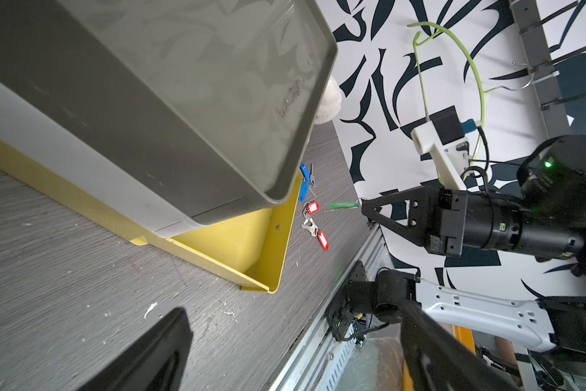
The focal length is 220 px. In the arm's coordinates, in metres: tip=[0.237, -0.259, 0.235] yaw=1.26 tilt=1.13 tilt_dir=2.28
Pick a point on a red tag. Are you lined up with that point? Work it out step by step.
Red tag: at (319, 235)
Going straight down, the gripper lands at: (133, 308)
Offset right in the image ≈ 0.331 m
Offset up in the image ≈ 0.130 m
Image right, in the arm's axes = (cos(yaw), sin(yaw)) = (cos(1.26), sin(1.26)) = (0.306, 0.952)
Image up, in the arm's axes = (-sin(yaw), cos(yaw)) = (-0.952, 0.306)
Move = offset right * image right + offset up * image up = 0.331 * (0.306, 0.952) + 0.130 * (-0.952, 0.306) = (-0.022, 0.355) m
Goal = tip + move = (0.237, -0.259) + (-0.022, 0.355) = (0.215, 0.096) m
Length of the move = sqrt((-0.022)^2 + 0.355^2) = 0.356 m
Lined up (within 0.02 m)? 0.356 >= 0.02, so no
